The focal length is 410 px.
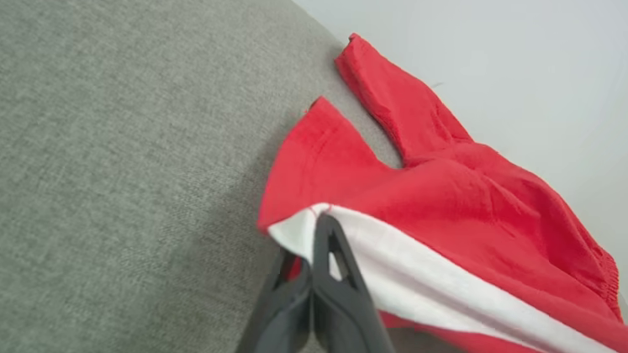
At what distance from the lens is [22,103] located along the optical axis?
0.122m

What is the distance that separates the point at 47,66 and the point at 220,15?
0.117 metres

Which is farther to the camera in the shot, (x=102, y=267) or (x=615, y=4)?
(x=615, y=4)

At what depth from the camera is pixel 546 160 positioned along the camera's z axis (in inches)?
26.14

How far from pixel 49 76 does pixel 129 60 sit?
0.034 m

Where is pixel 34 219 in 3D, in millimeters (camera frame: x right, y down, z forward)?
(-76, 12, 107)

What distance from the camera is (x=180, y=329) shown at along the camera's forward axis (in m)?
0.117

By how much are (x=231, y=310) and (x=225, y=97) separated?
10.2 cm

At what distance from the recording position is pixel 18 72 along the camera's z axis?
0.127 metres

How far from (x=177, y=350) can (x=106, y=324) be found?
0.022m

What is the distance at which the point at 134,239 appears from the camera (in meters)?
0.123

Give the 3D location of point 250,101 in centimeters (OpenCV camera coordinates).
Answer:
(-3.2, -3.6, 20.3)

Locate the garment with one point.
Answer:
(483, 234)

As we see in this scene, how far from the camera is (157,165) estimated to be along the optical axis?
143 millimetres

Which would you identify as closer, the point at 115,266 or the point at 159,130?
the point at 115,266

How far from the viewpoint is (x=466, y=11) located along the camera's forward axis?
0.550m

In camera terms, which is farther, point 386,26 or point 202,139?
point 386,26

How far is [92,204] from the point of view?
0.120m
